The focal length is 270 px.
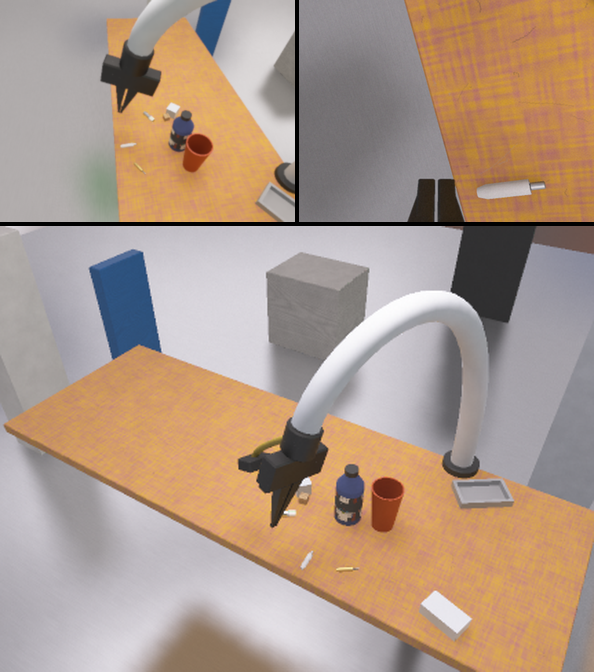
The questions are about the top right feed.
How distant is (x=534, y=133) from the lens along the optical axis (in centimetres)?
19.3

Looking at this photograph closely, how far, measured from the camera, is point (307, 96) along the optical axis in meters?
1.199

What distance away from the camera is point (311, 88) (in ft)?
3.860

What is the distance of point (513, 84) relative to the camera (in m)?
0.183

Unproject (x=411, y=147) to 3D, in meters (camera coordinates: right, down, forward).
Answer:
(-0.150, 0.155, 1.186)

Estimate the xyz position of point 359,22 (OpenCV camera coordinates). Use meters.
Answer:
(-0.331, -0.335, 1.010)

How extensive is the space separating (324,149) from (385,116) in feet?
1.273

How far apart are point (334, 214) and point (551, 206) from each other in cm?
149.8

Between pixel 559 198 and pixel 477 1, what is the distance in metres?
0.155

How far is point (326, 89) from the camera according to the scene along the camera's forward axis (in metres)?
1.164

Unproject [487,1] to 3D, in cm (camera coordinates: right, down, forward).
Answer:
(2.5, -6.7, 16.5)

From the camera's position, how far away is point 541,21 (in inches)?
6.43

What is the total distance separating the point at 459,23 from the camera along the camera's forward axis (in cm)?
17.4

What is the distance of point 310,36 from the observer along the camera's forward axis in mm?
1079

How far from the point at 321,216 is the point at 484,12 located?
1.627 m

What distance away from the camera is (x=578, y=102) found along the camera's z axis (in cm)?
17.8
